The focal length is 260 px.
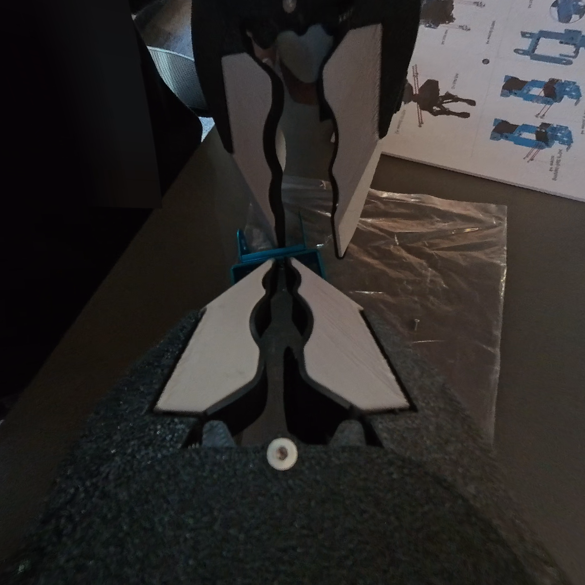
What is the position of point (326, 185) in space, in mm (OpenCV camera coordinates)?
(25, -80, 193)

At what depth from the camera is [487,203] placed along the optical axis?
184 mm

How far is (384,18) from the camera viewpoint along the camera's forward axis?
0.328 feet

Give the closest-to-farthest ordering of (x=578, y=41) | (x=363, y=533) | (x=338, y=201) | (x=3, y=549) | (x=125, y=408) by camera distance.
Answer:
(x=363, y=533)
(x=125, y=408)
(x=338, y=201)
(x=3, y=549)
(x=578, y=41)

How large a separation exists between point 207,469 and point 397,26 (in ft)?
0.515

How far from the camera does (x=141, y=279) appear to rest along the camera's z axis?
0.187 m

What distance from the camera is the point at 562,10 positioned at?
208mm

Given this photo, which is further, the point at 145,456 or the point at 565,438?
the point at 565,438

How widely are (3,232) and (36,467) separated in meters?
0.150

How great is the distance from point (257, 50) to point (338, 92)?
5.4 centimetres

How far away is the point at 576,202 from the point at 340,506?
0.810ft

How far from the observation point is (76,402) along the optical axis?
17.2 centimetres

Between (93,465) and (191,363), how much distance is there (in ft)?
0.095

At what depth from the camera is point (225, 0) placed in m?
0.105

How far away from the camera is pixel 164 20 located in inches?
49.99

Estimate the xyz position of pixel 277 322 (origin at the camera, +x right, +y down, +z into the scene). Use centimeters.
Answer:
(-1.0, 2.0, 17.6)

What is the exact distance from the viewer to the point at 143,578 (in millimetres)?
38

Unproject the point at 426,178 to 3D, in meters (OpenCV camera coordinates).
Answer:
(0.097, -0.083, 0.191)

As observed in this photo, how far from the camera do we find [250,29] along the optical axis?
4.54 inches

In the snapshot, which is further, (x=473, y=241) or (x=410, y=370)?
(x=473, y=241)

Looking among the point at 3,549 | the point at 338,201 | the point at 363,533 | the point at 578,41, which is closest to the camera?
the point at 363,533

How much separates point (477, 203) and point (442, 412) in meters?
0.177

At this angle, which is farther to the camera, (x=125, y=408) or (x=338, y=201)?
(x=338, y=201)
